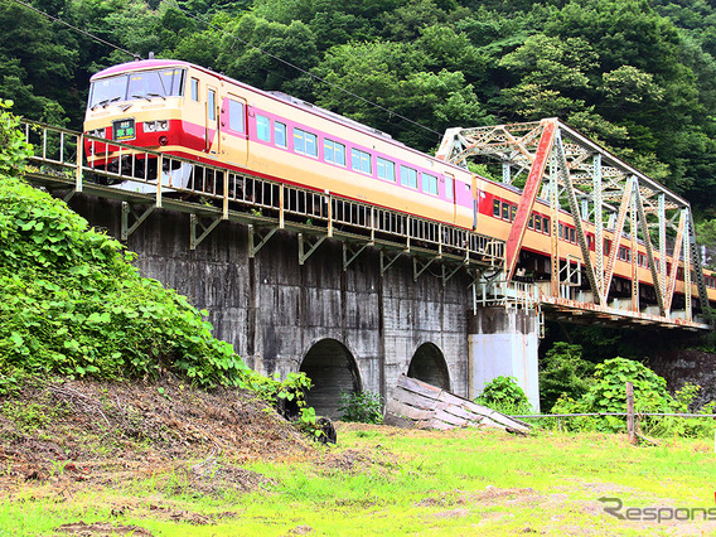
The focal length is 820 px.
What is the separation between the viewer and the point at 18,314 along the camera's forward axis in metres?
11.3

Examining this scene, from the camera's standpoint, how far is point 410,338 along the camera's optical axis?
25.9 m

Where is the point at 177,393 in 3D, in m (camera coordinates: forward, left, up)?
(12.46, 2.74, -1.90)

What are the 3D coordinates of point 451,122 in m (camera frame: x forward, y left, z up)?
(57.87, -6.59, 10.23)

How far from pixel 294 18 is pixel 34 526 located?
6567 centimetres

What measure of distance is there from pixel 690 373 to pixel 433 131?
22.9 metres

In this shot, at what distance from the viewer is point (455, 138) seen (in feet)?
125

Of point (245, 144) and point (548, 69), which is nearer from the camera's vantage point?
point (245, 144)

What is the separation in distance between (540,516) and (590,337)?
1805 inches

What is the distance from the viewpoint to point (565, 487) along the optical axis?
11.5 meters

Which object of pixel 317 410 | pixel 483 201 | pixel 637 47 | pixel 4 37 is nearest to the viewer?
pixel 317 410

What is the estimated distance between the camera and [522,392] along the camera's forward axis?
27.7 metres

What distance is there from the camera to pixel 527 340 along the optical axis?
30.2 meters

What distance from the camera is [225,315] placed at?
18.5 metres

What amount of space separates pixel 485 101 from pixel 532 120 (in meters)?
5.94

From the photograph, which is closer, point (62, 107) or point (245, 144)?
point (245, 144)

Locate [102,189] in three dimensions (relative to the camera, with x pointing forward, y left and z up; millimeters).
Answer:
(15244, 4732, 1461)

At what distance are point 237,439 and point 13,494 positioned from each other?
4.10 metres

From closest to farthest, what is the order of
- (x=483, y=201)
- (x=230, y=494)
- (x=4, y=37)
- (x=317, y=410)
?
(x=230, y=494)
(x=317, y=410)
(x=483, y=201)
(x=4, y=37)

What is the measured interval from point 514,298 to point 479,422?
9.64 meters

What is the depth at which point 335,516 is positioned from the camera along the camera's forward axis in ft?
30.1

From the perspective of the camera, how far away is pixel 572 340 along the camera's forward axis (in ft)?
175
